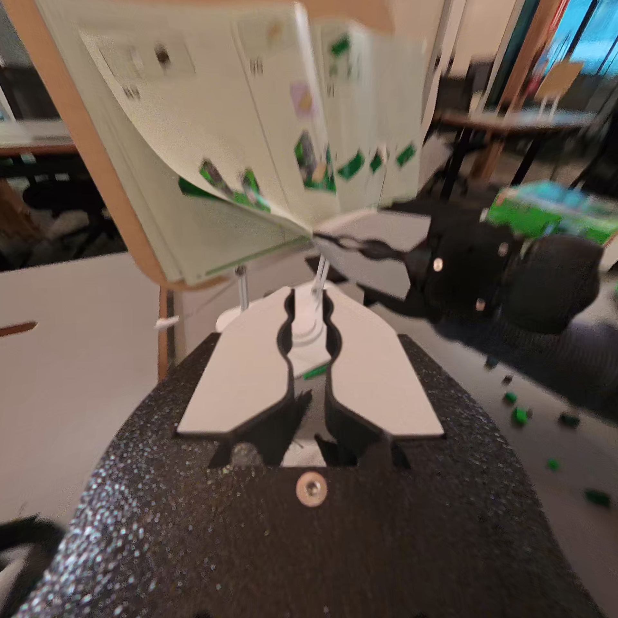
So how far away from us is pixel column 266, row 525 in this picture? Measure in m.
Approximately 0.045 metres.
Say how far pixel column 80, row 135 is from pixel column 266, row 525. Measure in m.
Approximately 0.245 metres.
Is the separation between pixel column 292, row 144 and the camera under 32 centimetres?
Yes.
